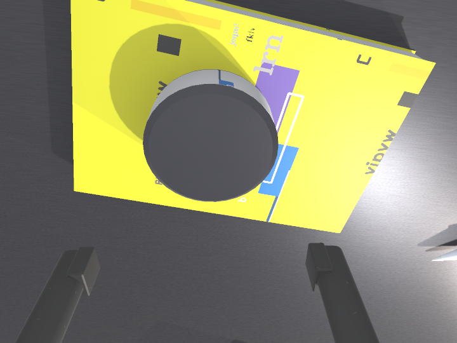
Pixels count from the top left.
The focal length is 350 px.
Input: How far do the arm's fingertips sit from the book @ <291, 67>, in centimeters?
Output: 13.8 centimeters.
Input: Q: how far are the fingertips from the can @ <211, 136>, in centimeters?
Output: 8.5 centimeters.
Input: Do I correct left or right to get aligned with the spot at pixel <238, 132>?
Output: Right.
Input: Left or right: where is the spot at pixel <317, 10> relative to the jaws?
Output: Right.
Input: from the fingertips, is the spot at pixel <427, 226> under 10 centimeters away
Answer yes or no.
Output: No.
